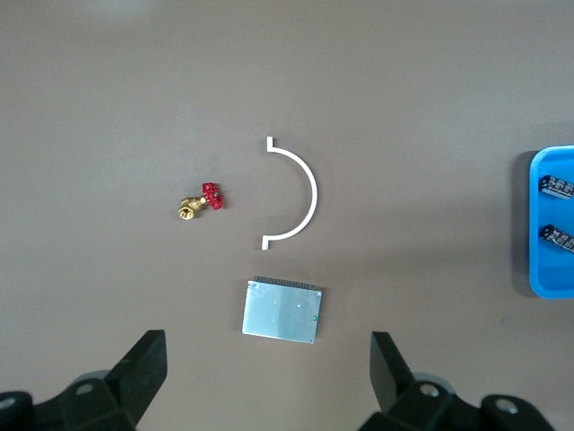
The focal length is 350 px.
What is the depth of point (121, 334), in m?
0.669
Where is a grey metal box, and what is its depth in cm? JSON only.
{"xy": [282, 310], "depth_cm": 61.5}
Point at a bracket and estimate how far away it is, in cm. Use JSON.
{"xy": [314, 193], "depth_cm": 61.2}
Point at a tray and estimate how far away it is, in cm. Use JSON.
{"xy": [538, 283], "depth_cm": 59.8}
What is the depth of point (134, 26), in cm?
60.5
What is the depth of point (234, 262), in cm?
64.7
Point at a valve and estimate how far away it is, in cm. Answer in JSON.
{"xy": [202, 202], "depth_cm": 60.8}
